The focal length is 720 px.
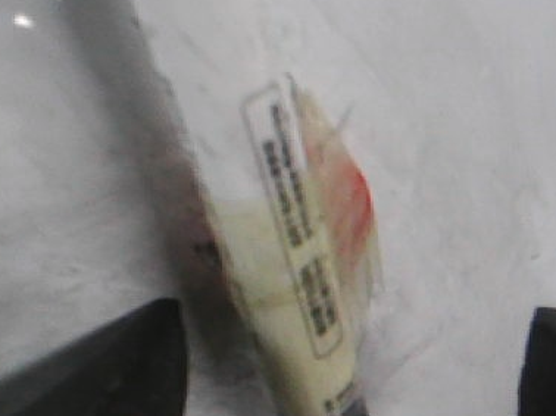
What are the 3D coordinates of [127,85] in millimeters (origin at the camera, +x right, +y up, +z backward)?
(-22, 18, -110)

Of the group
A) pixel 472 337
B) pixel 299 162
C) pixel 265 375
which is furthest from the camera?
pixel 472 337

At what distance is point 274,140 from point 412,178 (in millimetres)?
58

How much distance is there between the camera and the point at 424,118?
141mm

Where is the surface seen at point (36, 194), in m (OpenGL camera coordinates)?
(-0.035, 0.002, -0.110)

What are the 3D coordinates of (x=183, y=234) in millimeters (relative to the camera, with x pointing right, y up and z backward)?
(-16, -4, -124)

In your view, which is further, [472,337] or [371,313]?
[472,337]

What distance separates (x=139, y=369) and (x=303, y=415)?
0.04 metres

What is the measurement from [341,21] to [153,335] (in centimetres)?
6.0

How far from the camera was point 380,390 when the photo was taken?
16.4 cm

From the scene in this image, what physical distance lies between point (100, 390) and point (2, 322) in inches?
1.35

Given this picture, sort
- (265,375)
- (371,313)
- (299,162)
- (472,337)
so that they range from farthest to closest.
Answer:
(472,337)
(371,313)
(265,375)
(299,162)

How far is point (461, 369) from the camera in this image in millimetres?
177

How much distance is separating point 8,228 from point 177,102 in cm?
3.5

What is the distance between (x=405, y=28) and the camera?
130 millimetres

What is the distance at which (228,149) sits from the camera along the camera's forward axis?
93mm

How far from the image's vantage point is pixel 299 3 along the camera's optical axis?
0.387 feet

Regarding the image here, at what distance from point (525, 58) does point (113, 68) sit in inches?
3.45

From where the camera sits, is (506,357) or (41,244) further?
(506,357)

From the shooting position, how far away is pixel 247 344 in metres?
0.14

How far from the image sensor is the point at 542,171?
165 mm

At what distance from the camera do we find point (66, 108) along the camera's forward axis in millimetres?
107

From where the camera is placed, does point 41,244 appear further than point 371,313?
No
